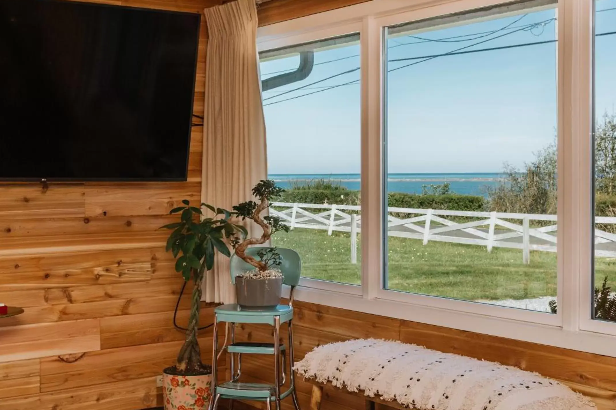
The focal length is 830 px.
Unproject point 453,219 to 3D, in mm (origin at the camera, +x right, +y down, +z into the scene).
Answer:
(660, 68, 3736)

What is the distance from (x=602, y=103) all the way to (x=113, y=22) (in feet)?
8.01

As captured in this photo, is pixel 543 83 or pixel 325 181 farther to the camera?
pixel 325 181

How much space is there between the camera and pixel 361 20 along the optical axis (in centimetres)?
411

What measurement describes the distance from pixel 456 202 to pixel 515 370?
0.87 m

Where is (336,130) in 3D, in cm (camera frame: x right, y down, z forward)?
(15, -39, 439)

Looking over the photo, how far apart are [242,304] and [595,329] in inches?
68.8

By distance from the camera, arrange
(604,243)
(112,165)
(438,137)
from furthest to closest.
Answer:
(112,165)
(438,137)
(604,243)

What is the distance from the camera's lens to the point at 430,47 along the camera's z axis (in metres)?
3.81

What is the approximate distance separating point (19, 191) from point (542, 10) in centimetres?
278

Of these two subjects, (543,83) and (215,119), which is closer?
(543,83)

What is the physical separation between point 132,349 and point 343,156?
167cm

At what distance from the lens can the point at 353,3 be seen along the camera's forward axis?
13.5ft

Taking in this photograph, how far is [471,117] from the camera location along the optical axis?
3.63m

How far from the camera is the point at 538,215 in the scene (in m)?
3.36

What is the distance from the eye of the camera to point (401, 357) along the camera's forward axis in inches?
132

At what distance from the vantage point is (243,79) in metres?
4.61

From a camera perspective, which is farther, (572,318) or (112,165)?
(112,165)

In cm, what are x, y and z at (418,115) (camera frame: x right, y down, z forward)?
(52, -42, 388)

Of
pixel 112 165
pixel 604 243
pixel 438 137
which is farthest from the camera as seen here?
pixel 112 165

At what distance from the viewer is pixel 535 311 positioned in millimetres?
3325

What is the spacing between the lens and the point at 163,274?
486 cm

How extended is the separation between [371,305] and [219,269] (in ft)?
3.45
